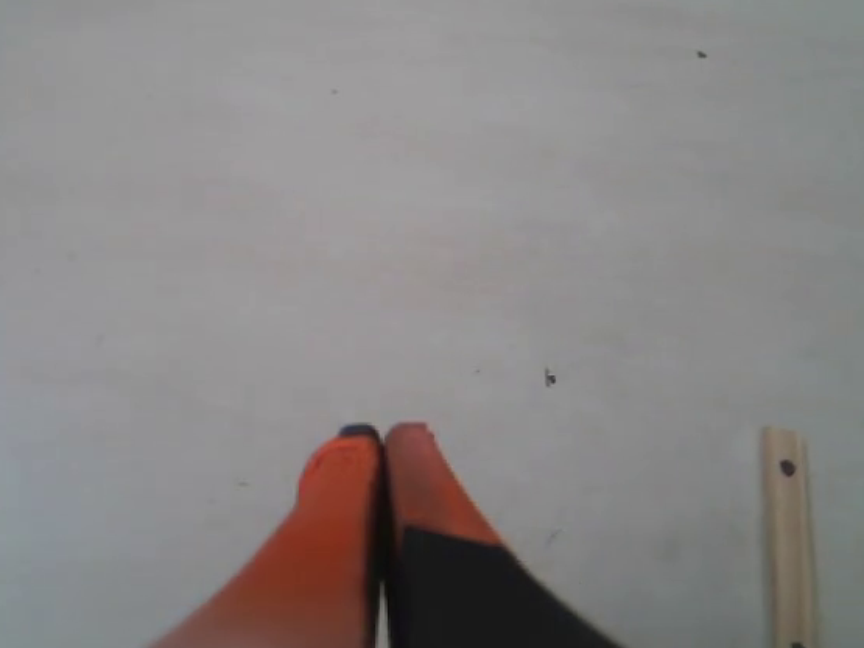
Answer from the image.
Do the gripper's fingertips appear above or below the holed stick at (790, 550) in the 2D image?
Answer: Above
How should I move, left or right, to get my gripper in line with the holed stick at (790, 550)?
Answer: Right
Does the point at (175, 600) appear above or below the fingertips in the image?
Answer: Below
